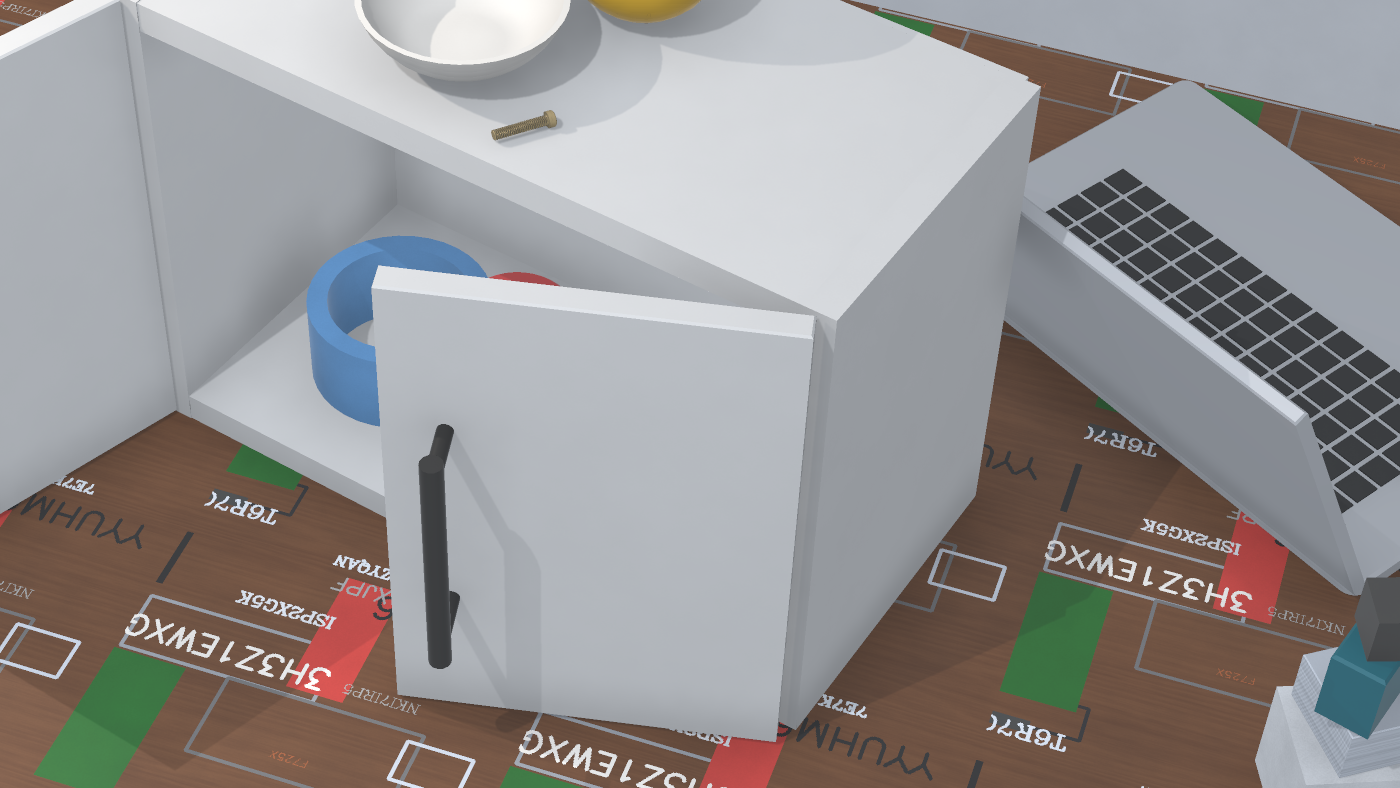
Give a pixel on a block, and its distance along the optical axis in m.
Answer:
(1357, 687), 1.200 m

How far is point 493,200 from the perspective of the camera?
1.536m

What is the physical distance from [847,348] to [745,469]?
7.3 cm

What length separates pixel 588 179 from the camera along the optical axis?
1.213 m

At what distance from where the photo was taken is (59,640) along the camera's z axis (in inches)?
54.14

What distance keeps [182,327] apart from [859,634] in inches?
15.12

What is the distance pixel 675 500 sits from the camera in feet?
4.037

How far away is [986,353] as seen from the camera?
1.372m

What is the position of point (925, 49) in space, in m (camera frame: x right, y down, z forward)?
(0.104, -0.159, 1.285)

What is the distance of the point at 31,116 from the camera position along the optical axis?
1.290 metres

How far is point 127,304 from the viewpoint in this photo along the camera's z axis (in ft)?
4.626

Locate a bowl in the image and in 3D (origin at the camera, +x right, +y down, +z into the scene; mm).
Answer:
[462, 34], at (-109, -165, 1274)

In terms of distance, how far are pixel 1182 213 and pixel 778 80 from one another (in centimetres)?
42.4

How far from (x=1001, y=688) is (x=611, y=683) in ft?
0.648

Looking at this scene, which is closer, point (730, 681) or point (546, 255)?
point (730, 681)

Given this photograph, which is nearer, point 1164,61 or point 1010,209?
point 1010,209

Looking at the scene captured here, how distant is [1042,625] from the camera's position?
140.6 centimetres

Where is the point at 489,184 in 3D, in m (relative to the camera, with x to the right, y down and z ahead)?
(-0.093, -0.092, 1.227)

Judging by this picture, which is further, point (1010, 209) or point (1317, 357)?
point (1317, 357)
